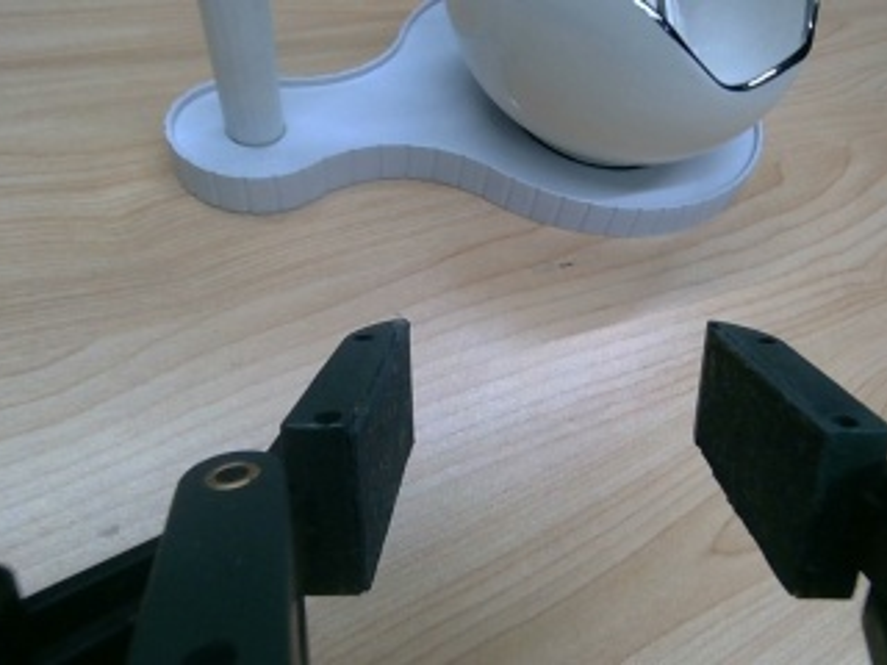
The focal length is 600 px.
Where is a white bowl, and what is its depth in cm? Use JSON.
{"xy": [636, 78], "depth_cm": 17.5}
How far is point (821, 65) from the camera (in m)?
0.354
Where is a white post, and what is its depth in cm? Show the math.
Location: (239, 29)
Edge pixels: (214, 75), (274, 68)
Size in the image = √((274 − 214)² + (75 − 68)²) = 60 px
Actual size ≈ 1.9 cm
Depth = focal length × actual size ÷ size in the image = 600 × 1.9 ÷ 60 = 19.0 cm
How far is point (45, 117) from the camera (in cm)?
21.5
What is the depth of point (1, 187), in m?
0.195
